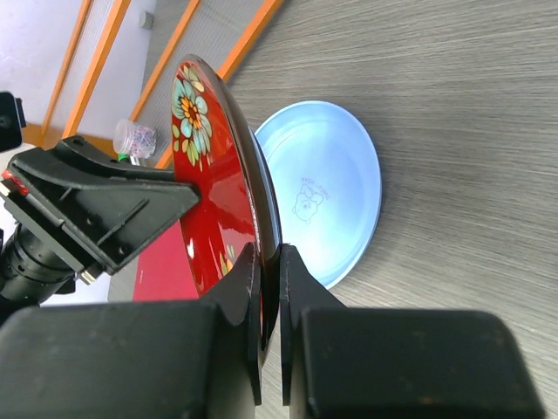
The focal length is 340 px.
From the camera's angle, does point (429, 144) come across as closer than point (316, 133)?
Yes

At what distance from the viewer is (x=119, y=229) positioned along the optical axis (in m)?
0.239

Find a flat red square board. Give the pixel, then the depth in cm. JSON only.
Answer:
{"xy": [166, 271], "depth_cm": 57.7}

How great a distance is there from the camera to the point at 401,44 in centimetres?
30.5

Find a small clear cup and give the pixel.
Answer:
[136, 134]

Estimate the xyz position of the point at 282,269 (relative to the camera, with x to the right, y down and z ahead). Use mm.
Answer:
(1, 20, 113)

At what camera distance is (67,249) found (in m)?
0.231

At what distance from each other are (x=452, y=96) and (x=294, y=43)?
0.206 meters

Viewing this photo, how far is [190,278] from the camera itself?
0.520 meters

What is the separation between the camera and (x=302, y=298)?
0.086 m

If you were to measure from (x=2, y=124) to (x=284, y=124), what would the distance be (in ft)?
0.803

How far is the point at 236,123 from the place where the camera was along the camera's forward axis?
12.4cm

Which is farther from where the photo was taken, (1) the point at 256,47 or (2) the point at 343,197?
(1) the point at 256,47

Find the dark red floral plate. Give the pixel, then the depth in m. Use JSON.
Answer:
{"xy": [208, 192], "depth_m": 0.213}

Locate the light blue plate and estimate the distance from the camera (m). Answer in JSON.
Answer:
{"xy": [331, 183], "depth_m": 0.341}

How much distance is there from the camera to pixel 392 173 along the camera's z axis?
0.303 meters

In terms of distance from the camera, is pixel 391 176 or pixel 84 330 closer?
pixel 84 330

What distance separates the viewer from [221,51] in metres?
0.491

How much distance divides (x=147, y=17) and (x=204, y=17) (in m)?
0.233

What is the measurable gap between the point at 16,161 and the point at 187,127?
11.4cm

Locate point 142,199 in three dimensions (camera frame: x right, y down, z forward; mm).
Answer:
(-94, -7, 231)
